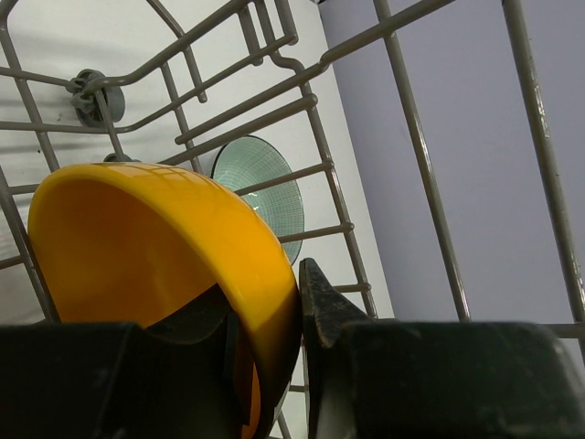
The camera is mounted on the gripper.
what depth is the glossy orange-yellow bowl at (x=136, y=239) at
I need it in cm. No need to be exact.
16 cm

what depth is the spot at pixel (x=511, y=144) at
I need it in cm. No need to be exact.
53 cm

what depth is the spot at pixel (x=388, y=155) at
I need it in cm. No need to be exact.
62 cm

